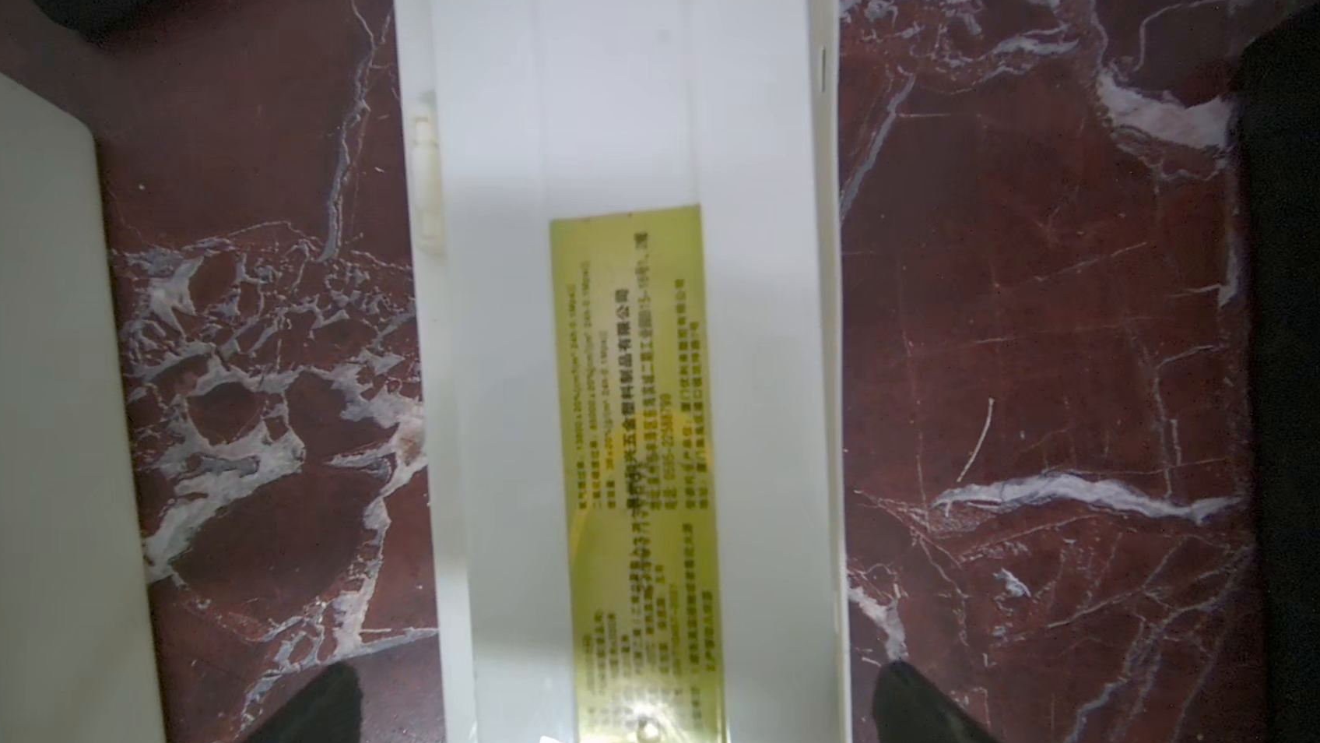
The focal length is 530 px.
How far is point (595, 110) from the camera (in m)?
0.109
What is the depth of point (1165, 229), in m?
0.218
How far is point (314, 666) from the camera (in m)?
0.194
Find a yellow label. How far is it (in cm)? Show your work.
Location: (630, 265)
Edge pixels: (569, 542), (715, 535)
Apparent size = sqrt((715 - 569)^2 + (542 - 535)^2) = 146 px
Actual size: about 3.0 cm
Distance = focal length * actual size / apparent size = 530 * 3.0 / 146 = 10.9 cm
